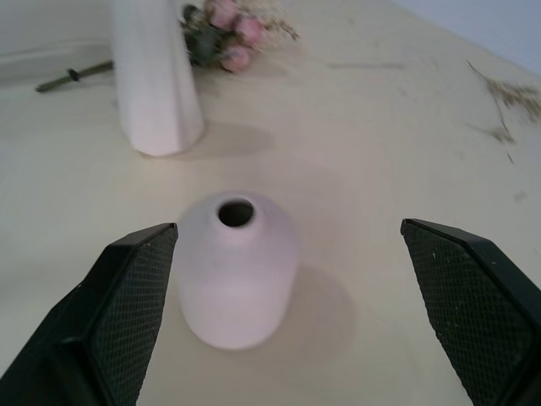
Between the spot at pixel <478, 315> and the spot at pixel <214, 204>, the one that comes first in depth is the spot at pixel <478, 315>.
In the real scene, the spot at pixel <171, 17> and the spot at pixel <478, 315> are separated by 30.2 cm, point to point.
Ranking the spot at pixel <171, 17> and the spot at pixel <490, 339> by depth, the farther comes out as the spot at pixel <171, 17>.
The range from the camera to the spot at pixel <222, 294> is 17.4 cm.
